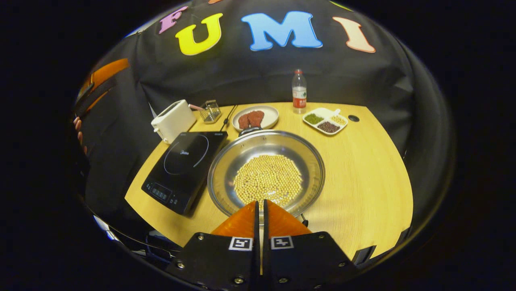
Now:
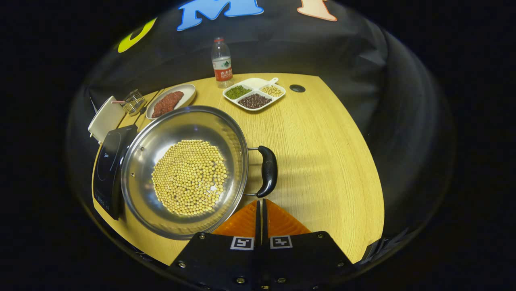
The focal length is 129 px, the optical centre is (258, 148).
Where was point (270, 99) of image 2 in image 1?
[339, 127]
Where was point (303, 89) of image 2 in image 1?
[357, 119]
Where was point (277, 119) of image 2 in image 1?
[346, 143]
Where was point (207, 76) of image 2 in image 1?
[281, 101]
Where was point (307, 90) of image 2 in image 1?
[360, 120]
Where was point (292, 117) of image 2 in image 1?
[354, 141]
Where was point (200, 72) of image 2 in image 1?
[274, 95]
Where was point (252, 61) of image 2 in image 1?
[318, 92]
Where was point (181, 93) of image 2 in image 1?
[262, 113]
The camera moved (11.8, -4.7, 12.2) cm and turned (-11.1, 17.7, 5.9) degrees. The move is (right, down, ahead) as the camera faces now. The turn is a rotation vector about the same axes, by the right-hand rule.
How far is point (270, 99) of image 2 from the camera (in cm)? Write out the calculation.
Match in image 1: (339, 127)
Lens distortion: too large to triangulate
Depth by eye: about 32.0 cm
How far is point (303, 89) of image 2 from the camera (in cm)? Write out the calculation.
Match in image 1: (357, 119)
Lens distortion: too large to triangulate
Depth by eye: about 37.4 cm
